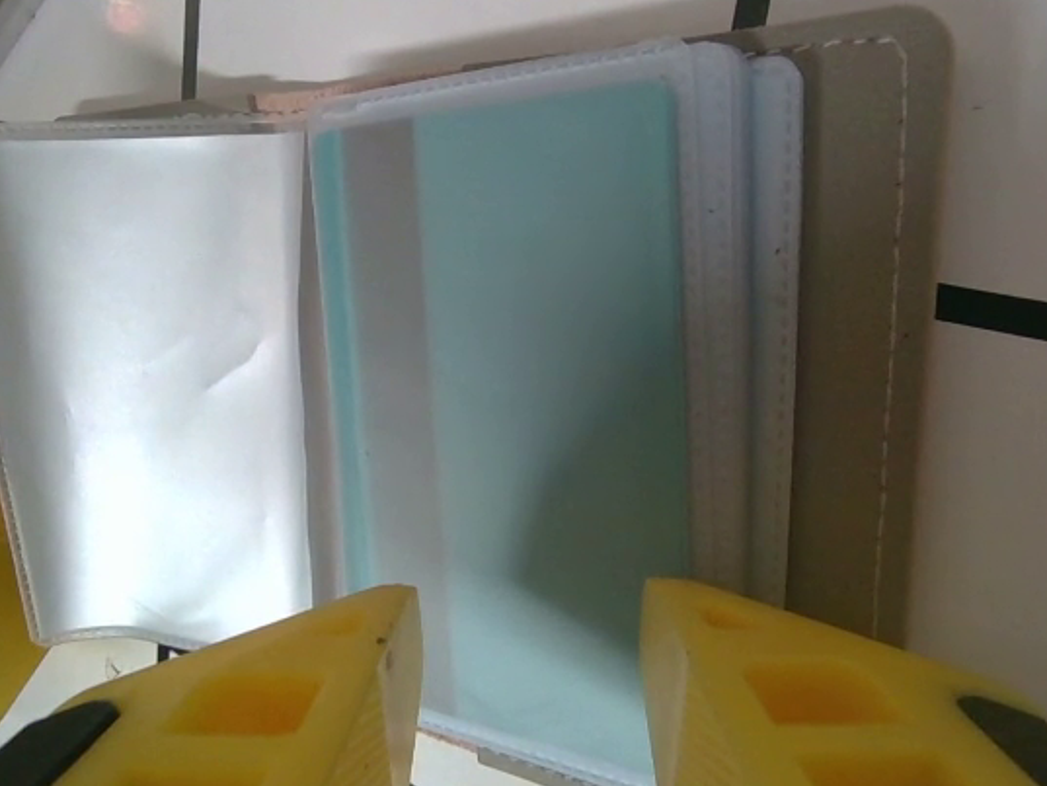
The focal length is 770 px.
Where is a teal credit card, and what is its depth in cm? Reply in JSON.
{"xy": [537, 352], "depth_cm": 9.8}
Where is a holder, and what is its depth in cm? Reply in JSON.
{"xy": [849, 311], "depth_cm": 8.7}
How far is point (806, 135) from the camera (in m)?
0.088
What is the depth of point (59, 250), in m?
0.122
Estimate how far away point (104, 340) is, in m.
0.126
